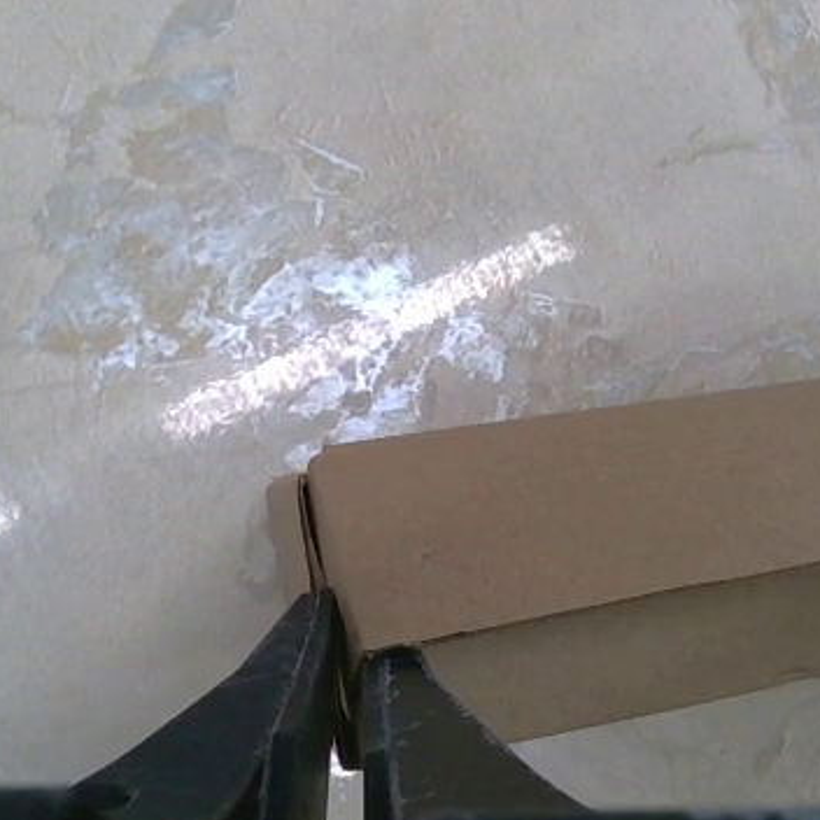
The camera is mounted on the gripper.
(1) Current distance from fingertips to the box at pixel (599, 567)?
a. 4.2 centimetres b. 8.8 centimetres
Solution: a
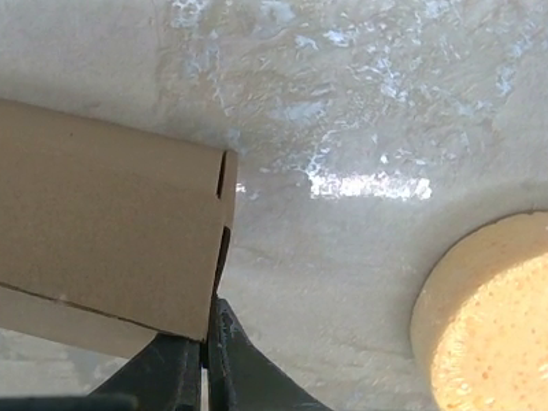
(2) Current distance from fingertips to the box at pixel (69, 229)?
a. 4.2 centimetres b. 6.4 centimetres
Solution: a
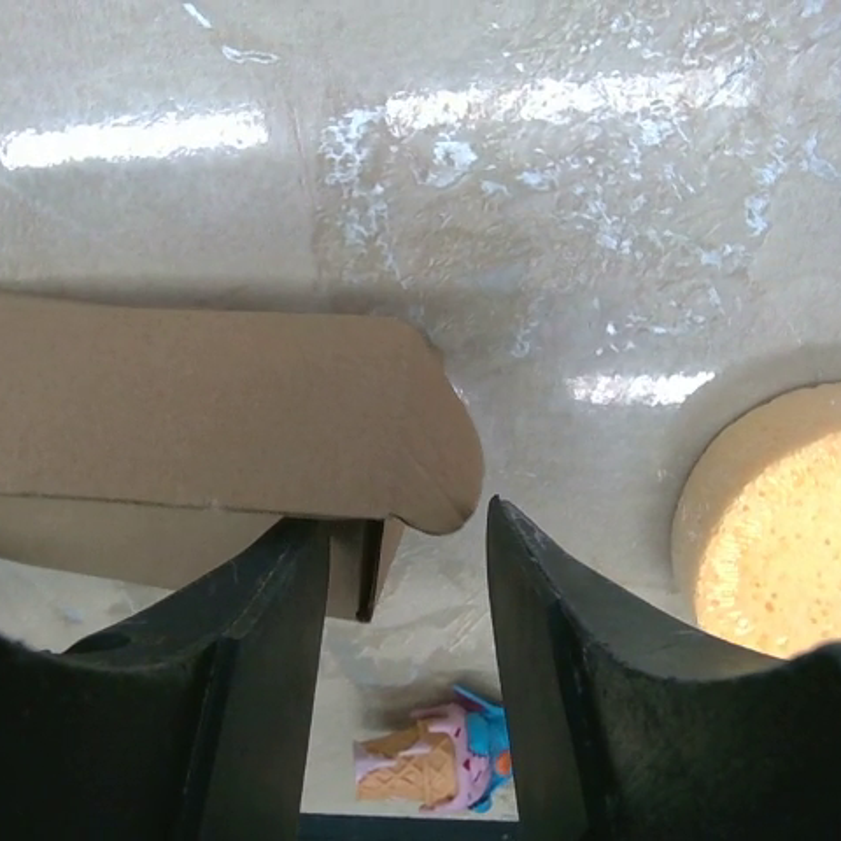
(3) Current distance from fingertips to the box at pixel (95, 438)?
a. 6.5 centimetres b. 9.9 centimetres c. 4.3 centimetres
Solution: a
